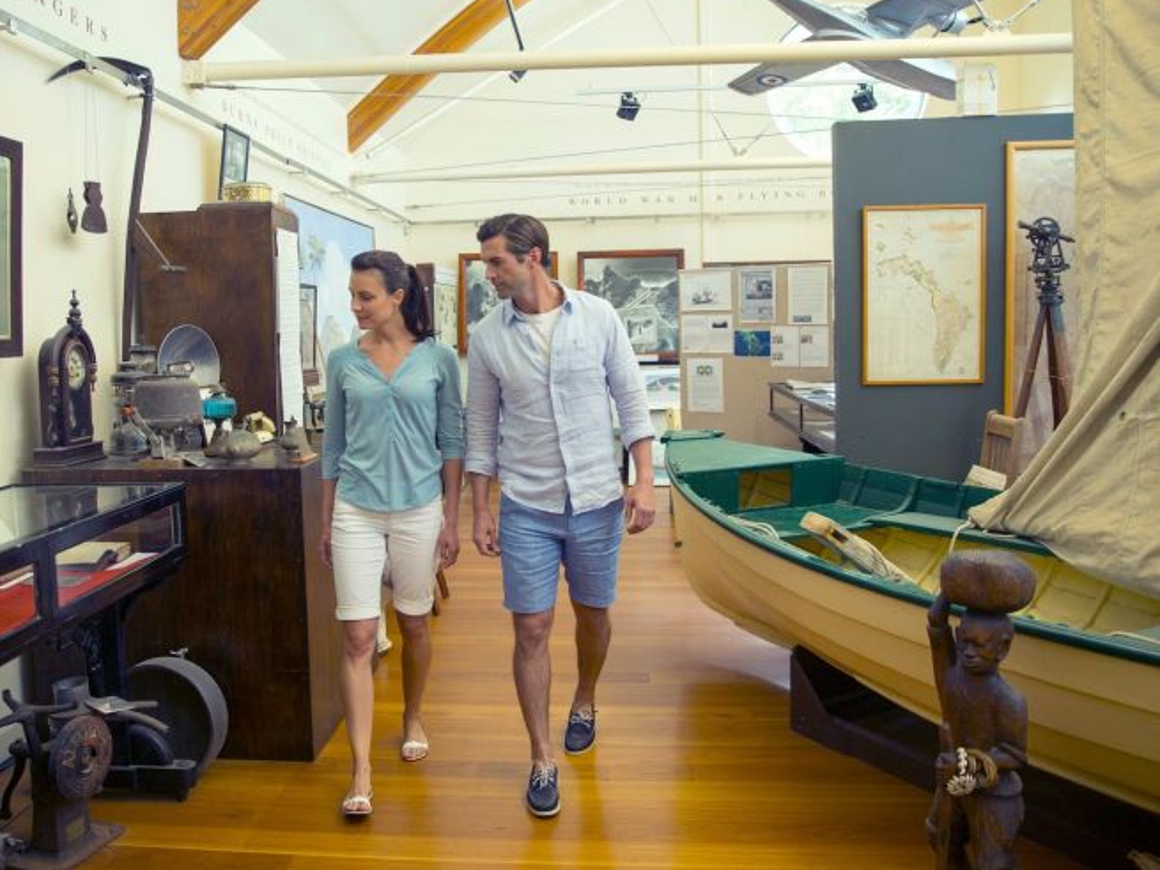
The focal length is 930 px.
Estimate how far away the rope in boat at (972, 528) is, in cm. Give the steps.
Edge pixels: (948, 543), (1011, 536)
Physical size ≈ 17.9 cm
Size in the image = √((1011 - 948)² + (543 - 536)²) = 63 px
Distance = focal length × physical size / size in the image = 930 × 17.9 / 63 = 264.2 cm
